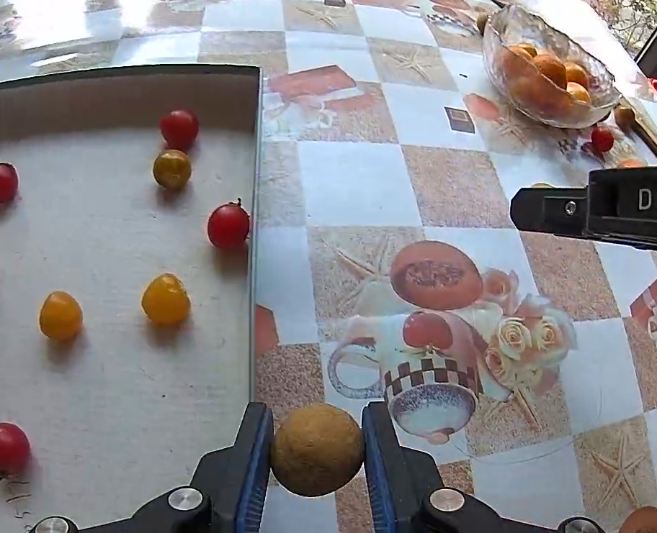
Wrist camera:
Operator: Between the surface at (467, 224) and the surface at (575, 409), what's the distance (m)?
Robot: approx 0.125 meters
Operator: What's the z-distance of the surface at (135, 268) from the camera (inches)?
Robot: 8.1 inches or so.
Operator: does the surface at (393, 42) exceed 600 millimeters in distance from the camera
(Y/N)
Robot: N
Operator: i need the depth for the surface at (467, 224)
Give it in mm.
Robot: Close to 256 millimeters.
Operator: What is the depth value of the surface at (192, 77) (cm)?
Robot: Its depth is about 24.4 centimeters.
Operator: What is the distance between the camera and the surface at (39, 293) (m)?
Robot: Maybe 0.189 meters.
